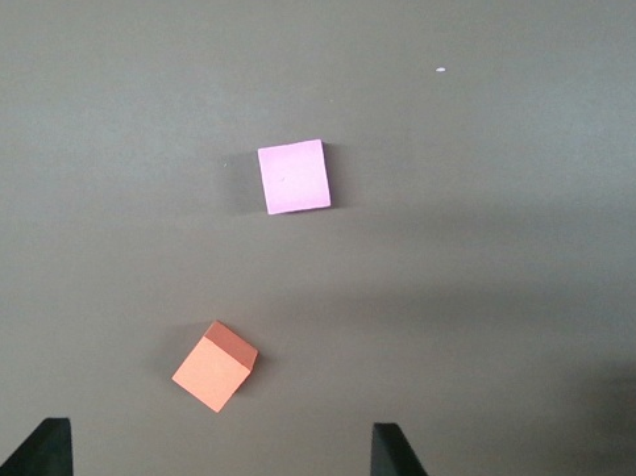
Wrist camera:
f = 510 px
Q1. Measure the loose pink cube at (292, 175) to the loose orange cube at (215, 366), straight line. No need to be exact.
A1. 21cm

Q2. Test: the loose orange cube at (215, 366) width greater than 10cm?
A2. no

Q3. How far from the camera would you say the loose orange cube at (215, 366) is? No need to be exact.
A3. 52cm

